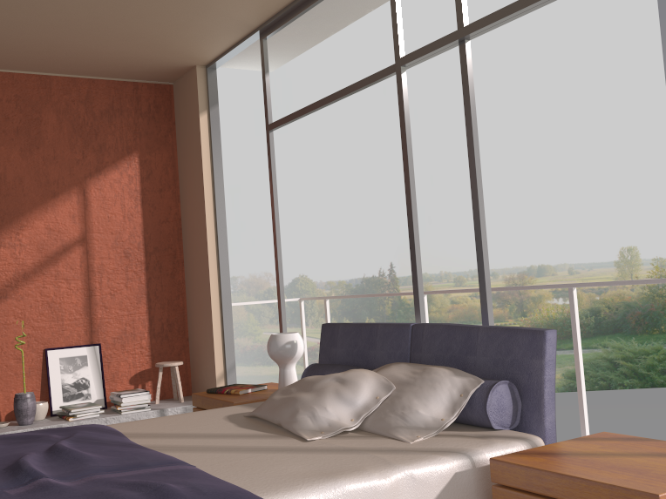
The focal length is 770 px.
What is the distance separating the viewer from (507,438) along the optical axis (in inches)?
111

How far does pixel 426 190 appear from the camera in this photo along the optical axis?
76.2 ft

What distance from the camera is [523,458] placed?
251 centimetres

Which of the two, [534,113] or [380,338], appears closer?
[380,338]

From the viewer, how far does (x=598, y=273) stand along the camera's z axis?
22.5 metres

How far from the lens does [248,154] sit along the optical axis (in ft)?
78.7

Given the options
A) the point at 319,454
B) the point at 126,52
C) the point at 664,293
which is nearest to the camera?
the point at 319,454

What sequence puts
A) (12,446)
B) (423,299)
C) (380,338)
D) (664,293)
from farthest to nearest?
(664,293)
(423,299)
(380,338)
(12,446)

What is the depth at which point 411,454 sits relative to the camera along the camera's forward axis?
2.66m

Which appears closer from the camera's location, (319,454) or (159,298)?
(319,454)

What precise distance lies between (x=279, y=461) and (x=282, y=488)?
36 cm

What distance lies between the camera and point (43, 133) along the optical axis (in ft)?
21.3

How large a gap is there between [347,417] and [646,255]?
832 inches

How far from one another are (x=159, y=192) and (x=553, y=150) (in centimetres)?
1787

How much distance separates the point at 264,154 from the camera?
23944 mm

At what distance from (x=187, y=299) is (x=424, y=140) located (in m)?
17.2

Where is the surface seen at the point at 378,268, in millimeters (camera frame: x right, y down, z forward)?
(1376, 577, 23327)

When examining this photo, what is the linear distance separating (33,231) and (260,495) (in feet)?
15.7

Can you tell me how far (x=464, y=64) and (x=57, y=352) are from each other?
4227 millimetres

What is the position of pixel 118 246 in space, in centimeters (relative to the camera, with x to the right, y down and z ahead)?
(-189, -2, 675)

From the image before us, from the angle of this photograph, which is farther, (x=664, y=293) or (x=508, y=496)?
(x=664, y=293)

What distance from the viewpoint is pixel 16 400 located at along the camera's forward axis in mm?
5863

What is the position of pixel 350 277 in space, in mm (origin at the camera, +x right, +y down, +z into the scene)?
(539, 844, 23432)
